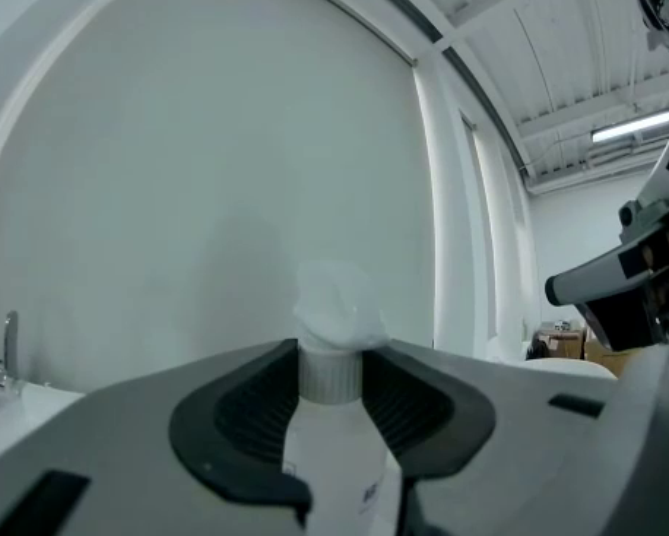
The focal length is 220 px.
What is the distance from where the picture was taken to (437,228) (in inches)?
40.29

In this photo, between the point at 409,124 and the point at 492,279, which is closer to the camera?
the point at 409,124

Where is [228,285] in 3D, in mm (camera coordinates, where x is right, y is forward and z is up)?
(-247, 490, -45)

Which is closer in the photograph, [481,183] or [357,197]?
[357,197]

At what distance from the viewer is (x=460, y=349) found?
905 mm

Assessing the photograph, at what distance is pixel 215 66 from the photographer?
435mm

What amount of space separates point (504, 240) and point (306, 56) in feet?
6.38

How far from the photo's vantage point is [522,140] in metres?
1.95

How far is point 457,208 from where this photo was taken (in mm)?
963

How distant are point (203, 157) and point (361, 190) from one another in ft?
1.71

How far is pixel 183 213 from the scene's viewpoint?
42.7 centimetres

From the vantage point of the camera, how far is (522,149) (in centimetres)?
209.0

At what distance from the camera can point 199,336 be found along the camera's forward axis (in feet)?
1.46

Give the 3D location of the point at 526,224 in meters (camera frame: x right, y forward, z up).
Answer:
(2.394, 2.198, 0.475)

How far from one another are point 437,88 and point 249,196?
4.437ft

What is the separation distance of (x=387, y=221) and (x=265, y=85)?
25.59 inches

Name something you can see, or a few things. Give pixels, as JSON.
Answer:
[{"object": "strip light", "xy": [631, 129]}]

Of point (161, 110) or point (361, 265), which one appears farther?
point (361, 265)
